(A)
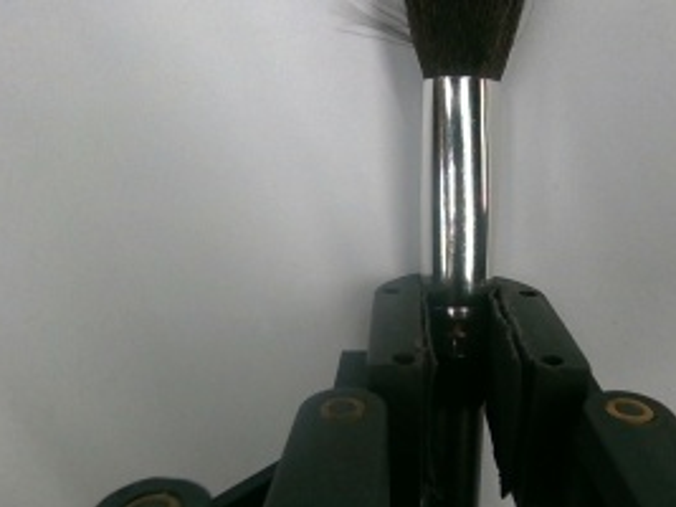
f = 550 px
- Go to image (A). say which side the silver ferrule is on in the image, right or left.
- Right
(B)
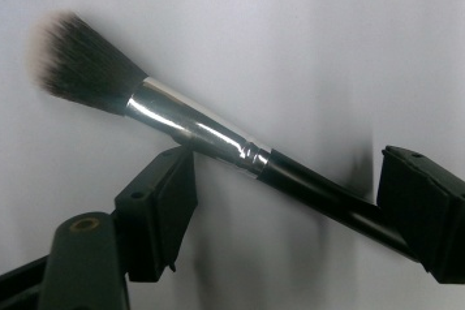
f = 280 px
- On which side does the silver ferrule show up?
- Left
